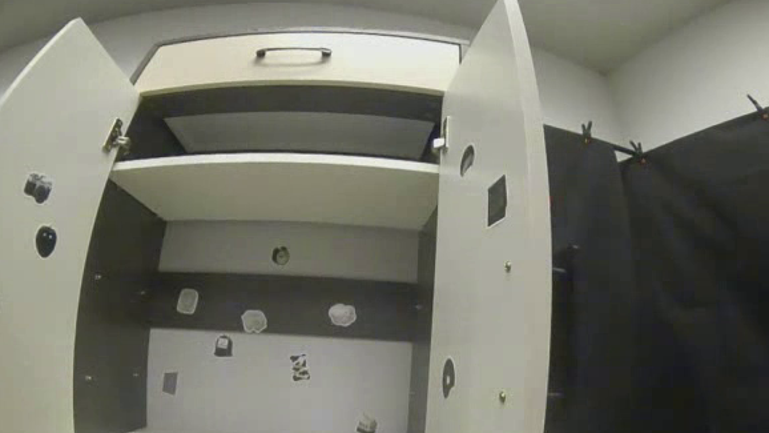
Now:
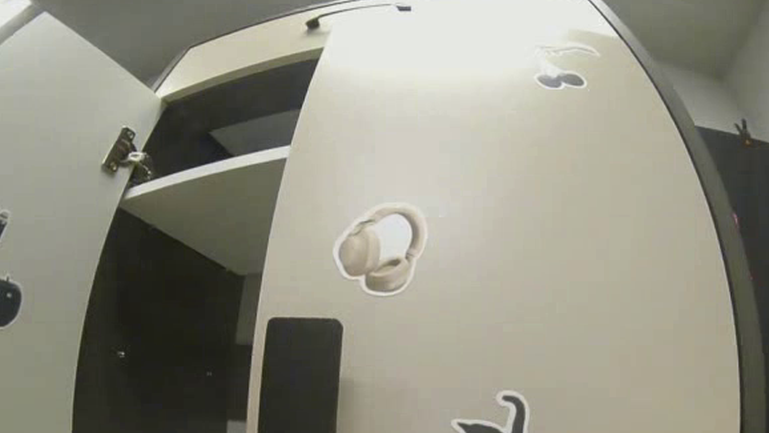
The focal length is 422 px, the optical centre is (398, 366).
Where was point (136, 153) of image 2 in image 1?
[122, 138]
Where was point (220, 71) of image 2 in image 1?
[186, 82]
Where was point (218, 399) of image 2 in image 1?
[146, 311]
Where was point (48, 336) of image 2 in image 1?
[68, 265]
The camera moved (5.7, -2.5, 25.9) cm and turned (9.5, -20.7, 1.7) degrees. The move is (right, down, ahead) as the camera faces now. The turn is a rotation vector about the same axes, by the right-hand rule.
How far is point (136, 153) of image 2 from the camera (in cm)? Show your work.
In image 1: (122, 138)
Lens distortion: too large to triangulate
Estimated depth ≈ 33.3 cm
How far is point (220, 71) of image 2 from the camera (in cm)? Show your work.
In image 1: (186, 82)
Lens distortion: too large to triangulate
Estimated depth ≈ 32.8 cm
